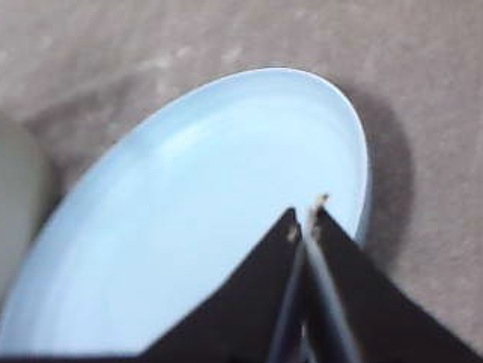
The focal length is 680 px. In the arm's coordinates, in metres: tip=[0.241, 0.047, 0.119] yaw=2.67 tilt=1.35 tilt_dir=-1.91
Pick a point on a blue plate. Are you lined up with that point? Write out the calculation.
Blue plate: at (167, 213)
Going straight down, the gripper lands: below the image
Error right in the image ≈ -0.140 m
Error up in the image ≈ 0.156 m
Image right, in the arm's axes = (cos(yaw), sin(yaw)) = (cos(2.67), sin(2.67)) = (-0.891, 0.454)
Image up, in the arm's axes = (-sin(yaw), cos(yaw)) = (-0.454, -0.891)
Move = error right × image right + error up × image up = -0.140 × (-0.891, 0.454) + 0.156 × (-0.454, -0.891) = (0.054, -0.203) m
Goal = tip + move = (0.241, 0.047) + (0.054, -0.203) = (0.295, -0.156) m
Length of the move = √(0.054² + (-0.203)²) = 0.210 m
Lined up (within 0.02 m)? 0.210 ≥ 0.02, so no
